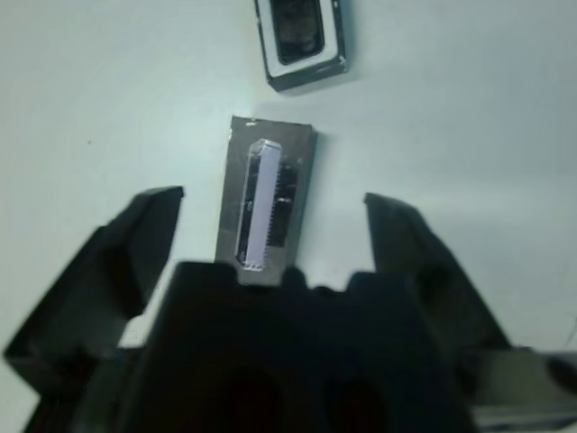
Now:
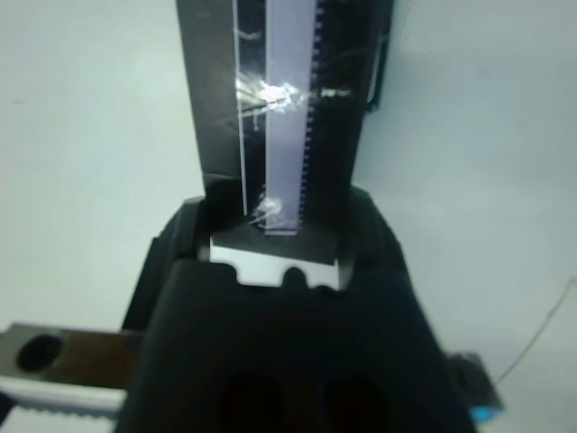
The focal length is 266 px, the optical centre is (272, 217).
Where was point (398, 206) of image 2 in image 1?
[397, 142]
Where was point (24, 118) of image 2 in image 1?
[96, 151]
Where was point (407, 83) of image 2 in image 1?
[374, 31]
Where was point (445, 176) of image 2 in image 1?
[437, 100]
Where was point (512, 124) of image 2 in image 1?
[488, 33]
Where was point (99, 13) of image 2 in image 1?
[135, 62]
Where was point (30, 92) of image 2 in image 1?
[98, 131]
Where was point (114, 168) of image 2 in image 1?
[158, 172]
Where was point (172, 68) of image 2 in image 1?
[188, 83]
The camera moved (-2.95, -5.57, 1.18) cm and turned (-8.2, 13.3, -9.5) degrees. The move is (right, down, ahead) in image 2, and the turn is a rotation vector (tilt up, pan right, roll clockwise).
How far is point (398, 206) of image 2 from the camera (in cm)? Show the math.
In image 1: (397, 142)
Lens distortion: small
With the camera's turn undone = (397, 142) rotated by (8.2, -13.3, 9.5) degrees = (345, 123)
Parallax in y = 123 - 206 = -83 px
Pixels from centre = 123 - 217 = -94 px
Depth = (focal length * move down - pixels from centre * move ahead) / parallax = (266 * (-5.57) - (-94) * 1.18) / (-83) = (-1481.62 - (-110.92)) / (-83) = -1370.7 / (-83) = 16.5 cm
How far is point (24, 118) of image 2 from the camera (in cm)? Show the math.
In image 1: (96, 151)
Lens distortion: small
With the camera's turn undone = (96, 151) rotated by (8.2, -13.3, 9.5) degrees = (-5, 46)
Parallax in y = 46 - 118 = -72 px
Pixels from centre = 46 - 217 = -171 px
Depth = (focal length * move down - pixels from centre * move ahead) / parallax = (266 * (-5.57) - (-171) * 1.18) / (-72) = (-1481.62 - (-201.78)) / (-72) = -1279.84 / (-72) = 17.8 cm
